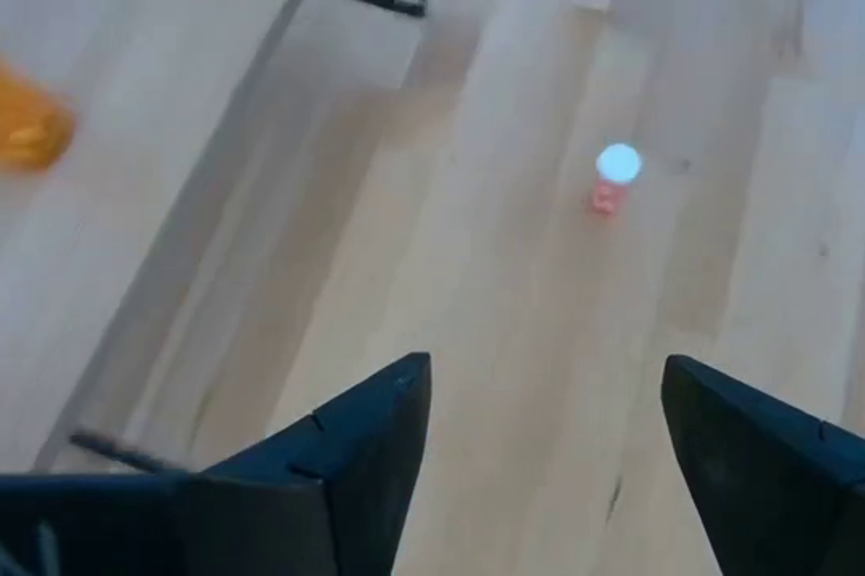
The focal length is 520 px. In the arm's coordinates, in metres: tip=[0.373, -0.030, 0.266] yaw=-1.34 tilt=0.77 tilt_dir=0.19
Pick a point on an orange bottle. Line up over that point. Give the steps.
Orange bottle: pixel (28, 119)
Where the gripper would land: (502, 478)
Gap right in the image ≈ -0.220 m
Gap up in the image ≈ 0.136 m
Image right, in the arm's axes = (cos(yaw), sin(yaw)) = (cos(-1.34), sin(-1.34)) = (0.229, -0.973)
Image up, in the arm's axes = (-sin(yaw), cos(yaw)) = (0.973, 0.229)
Move = gap right × image right + gap up × image up = -0.220 × (0.229, -0.973) + 0.136 × (0.973, 0.229) = (0.082, 0.245) m
Target = tip + move = (0.373, -0.030) + (0.082, 0.245) = (0.455, 0.215) m
Distance to move = √(0.082² + 0.245²) = 0.258 m
Lined up to begin with (within 0.02 m)? 0.258 ≥ 0.02, so no
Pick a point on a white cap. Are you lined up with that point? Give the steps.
White cap: pixel (619, 162)
Where the gripper would land: (502, 478)
Gap right in the image ≈ 0.072 m
Gap up in the image ≈ 0.190 m
Image right, in the arm's axes = (cos(yaw), sin(yaw)) = (cos(-1.34), sin(-1.34)) = (0.229, -0.973)
Image up, in the arm's axes = (-sin(yaw), cos(yaw)) = (0.973, 0.229)
Move = gap right × image right + gap up × image up = 0.072 × (0.229, -0.973) + 0.190 × (0.973, 0.229) = (0.201, -0.027) m
Target = tip + move = (0.373, -0.030) + (0.201, -0.027) = (0.574, -0.057) m
Distance to move = √(0.201² + (-0.027)²) = 0.203 m
Lined up (within 0.02 m)? 0.203 ≥ 0.02, so no
